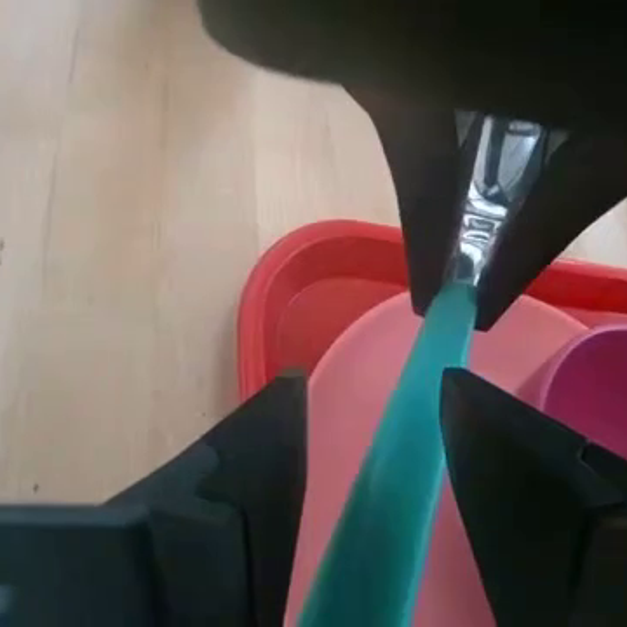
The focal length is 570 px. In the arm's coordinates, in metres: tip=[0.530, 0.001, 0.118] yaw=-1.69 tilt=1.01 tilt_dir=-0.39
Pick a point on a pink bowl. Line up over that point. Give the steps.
Pink bowl: at (354, 380)
Going straight down, the gripper lands at: (214, 538)
Error right in the image ~ 0.047 m
Error up in the image ~ 0.062 m
Image right, in the arm's axes = (cos(yaw), sin(yaw)) = (cos(-1.69), sin(-1.69)) = (-0.119, -0.993)
Image up, in the arm's axes = (-sin(yaw), cos(yaw)) = (0.993, -0.119)
Move = error right * image right + error up * image up = 0.047 * (-0.119, -0.993) + 0.062 * (0.993, -0.119) = (0.056, -0.054) m
Goal = tip + move = (0.530, 0.001) + (0.056, -0.054) = (0.586, -0.053) m
Distance to move = sqrt(0.056**2 + (-0.054)**2) = 0.078 m
Lined up before the move (within 0.02 m)? 0.078 >= 0.02, so no
